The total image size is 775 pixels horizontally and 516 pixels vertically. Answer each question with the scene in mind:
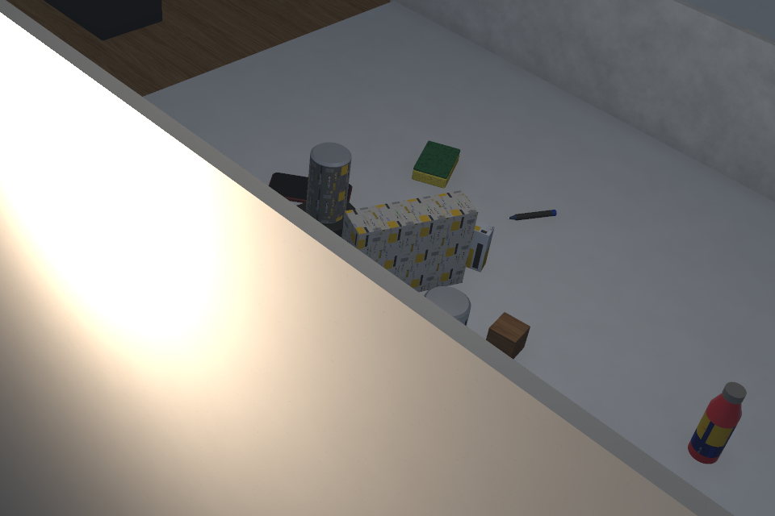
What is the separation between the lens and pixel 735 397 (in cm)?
133.9

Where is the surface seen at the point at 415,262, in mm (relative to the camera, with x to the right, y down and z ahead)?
(46, 7, 1579)

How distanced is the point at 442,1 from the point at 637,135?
0.598 metres

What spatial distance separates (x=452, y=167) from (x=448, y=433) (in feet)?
3.609

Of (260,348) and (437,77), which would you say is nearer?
(260,348)

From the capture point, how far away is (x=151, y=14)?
12.683 feet

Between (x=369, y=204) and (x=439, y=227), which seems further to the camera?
(x=369, y=204)

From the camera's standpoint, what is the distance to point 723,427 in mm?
1369

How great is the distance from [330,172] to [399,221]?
0.436 ft

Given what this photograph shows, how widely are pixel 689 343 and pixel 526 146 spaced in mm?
588

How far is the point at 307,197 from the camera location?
1.574 metres

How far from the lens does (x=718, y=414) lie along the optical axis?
1.363 meters

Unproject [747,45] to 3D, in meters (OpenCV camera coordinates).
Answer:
(0.697, -0.411, 1.863)

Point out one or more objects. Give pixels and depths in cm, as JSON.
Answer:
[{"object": "bottle", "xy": [718, 424], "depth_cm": 136.9}, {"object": "box", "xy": [416, 238], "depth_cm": 154.3}]

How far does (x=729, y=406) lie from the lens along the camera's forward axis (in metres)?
1.353

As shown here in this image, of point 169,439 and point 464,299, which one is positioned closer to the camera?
point 169,439

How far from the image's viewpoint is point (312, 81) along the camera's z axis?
83.01 inches

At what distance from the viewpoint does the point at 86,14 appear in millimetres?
3748
